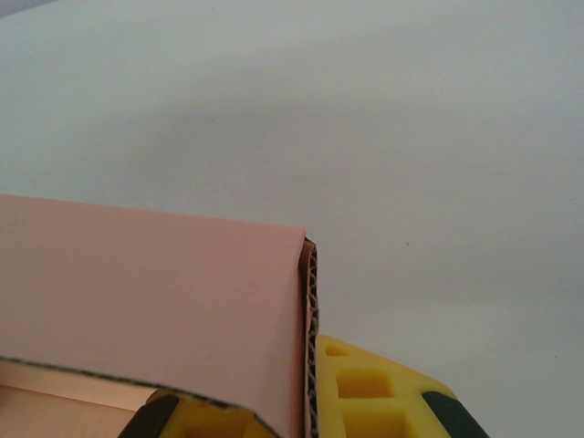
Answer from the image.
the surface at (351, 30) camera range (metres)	0.278
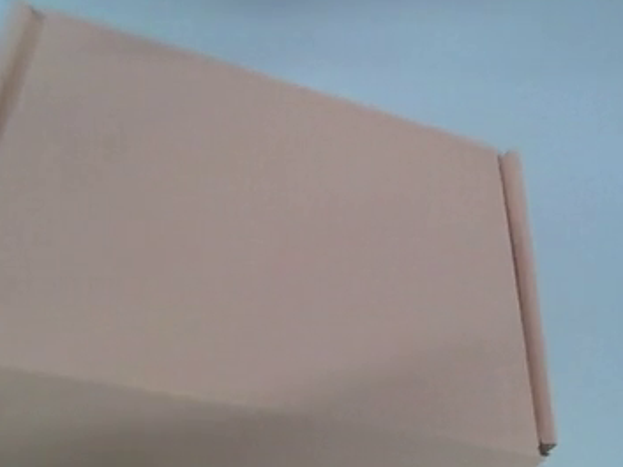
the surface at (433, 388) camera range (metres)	0.154
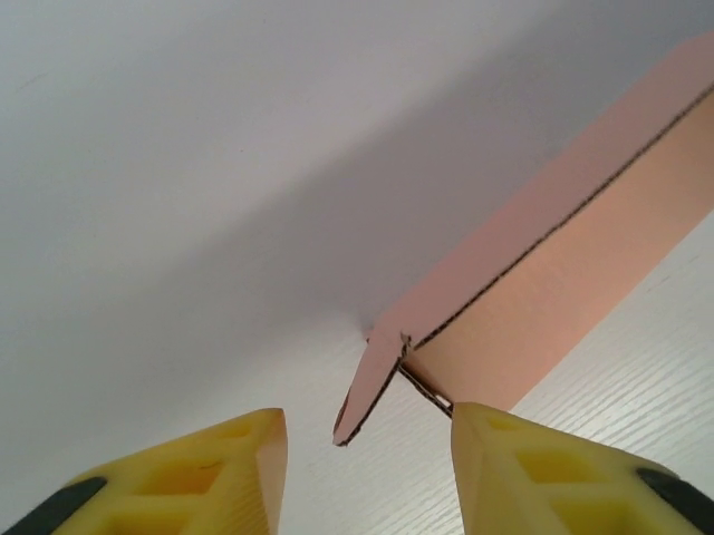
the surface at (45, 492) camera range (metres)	0.223
